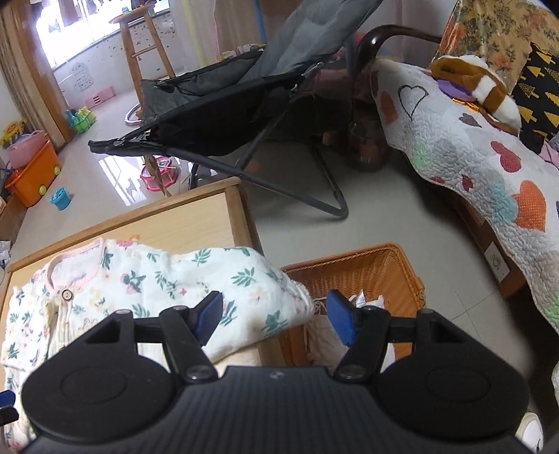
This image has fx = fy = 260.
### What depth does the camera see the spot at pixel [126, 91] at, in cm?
287.5cm

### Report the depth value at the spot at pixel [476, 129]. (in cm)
45.9cm

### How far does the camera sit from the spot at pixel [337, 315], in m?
0.108m

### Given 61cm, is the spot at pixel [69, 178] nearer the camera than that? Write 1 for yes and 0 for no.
0

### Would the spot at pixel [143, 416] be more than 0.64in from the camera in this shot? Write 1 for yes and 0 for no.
1

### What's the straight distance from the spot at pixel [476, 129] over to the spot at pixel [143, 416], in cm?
73.0cm

